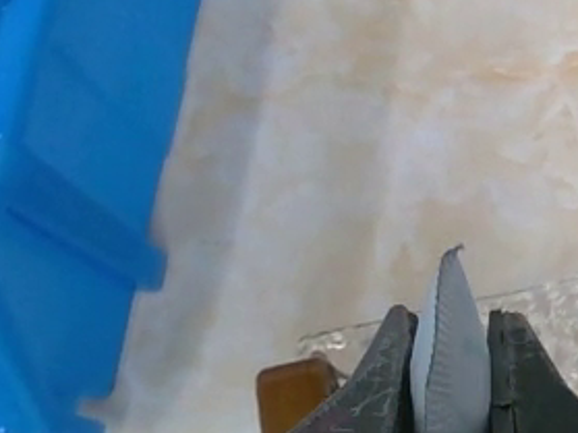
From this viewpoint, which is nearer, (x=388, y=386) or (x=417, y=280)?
(x=388, y=386)

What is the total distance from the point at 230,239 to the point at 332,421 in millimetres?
260

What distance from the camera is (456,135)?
343 mm

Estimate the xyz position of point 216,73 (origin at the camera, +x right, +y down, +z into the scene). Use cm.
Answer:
(-2.7, -5.9, 38.2)

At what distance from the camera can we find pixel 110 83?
32.4 centimetres

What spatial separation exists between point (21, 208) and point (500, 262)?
159 millimetres

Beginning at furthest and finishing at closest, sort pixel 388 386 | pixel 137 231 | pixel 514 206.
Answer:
pixel 137 231 → pixel 514 206 → pixel 388 386

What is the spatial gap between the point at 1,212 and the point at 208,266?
0.109 meters

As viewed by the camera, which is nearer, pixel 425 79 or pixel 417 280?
pixel 417 280

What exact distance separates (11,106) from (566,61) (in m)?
0.200

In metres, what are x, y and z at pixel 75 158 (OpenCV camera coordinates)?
(-0.065, -0.019, 0.306)

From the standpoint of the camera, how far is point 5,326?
26.5cm

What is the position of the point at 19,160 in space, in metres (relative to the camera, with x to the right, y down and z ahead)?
(-0.070, -0.015, 0.264)

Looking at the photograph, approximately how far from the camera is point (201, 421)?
334mm

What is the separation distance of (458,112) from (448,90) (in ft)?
0.036

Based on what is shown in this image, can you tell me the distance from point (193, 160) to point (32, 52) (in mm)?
112

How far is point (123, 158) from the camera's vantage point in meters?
0.337

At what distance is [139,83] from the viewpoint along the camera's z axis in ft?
1.138

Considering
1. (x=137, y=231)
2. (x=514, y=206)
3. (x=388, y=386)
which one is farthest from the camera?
(x=137, y=231)

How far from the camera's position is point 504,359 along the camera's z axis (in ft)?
0.370

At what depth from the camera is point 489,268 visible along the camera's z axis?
322mm

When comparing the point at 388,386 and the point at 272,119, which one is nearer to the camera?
the point at 388,386

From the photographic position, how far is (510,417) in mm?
94
